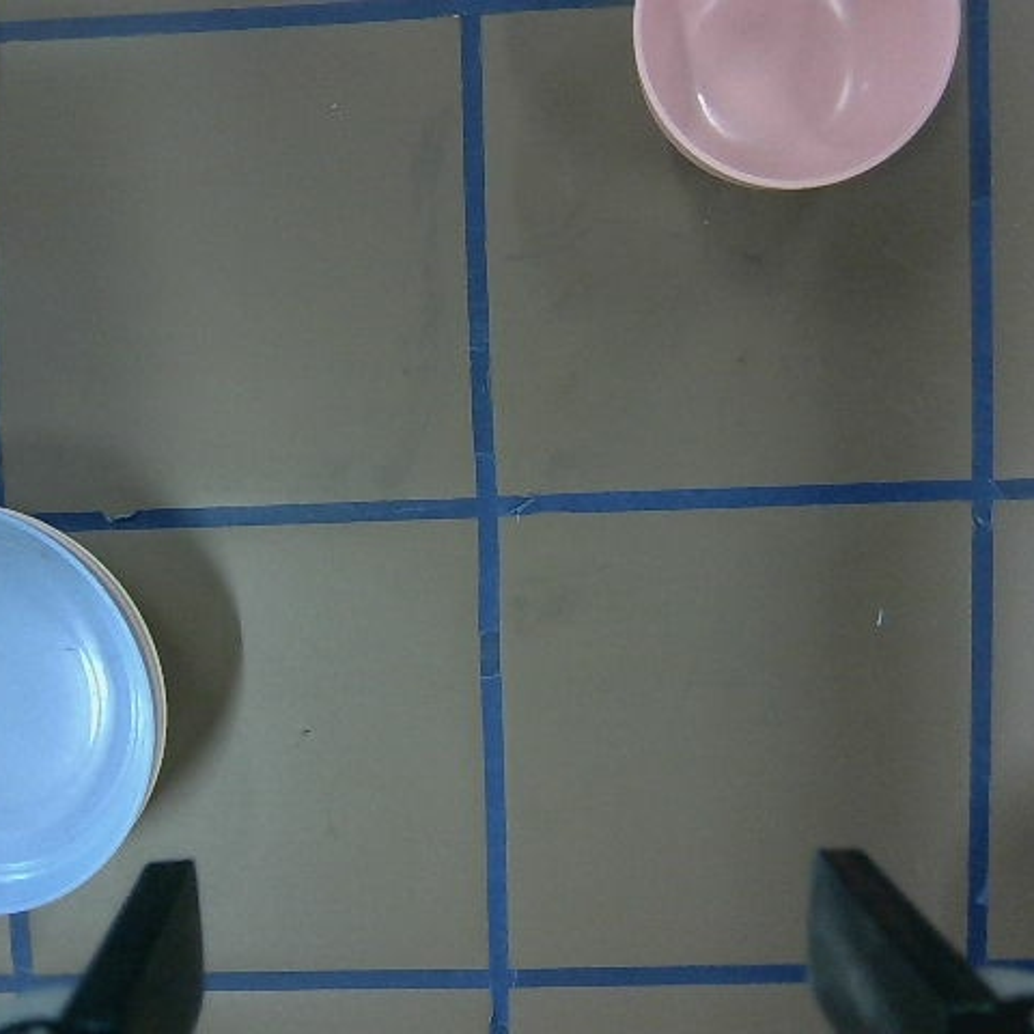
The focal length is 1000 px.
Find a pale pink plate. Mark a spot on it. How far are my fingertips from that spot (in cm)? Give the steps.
Where the fingertips would meet: at (498, 877), depth ≈ 16.0 cm
Pale pink plate: at (787, 95), depth ≈ 46.8 cm
Forward = object depth - fingertip depth = 46.8 - 16.0 = 30.8 cm
Right of the fingertips ≈ 15.8 cm
Down from the fingertips ≈ -25.5 cm
Straight-line distance = √(forward² + right² + down²) = √(30.8² + 15.8² + (-25.5)²) = 43.0 cm
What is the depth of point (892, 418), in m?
0.482
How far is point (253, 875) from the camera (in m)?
0.512
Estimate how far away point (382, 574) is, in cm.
49.8
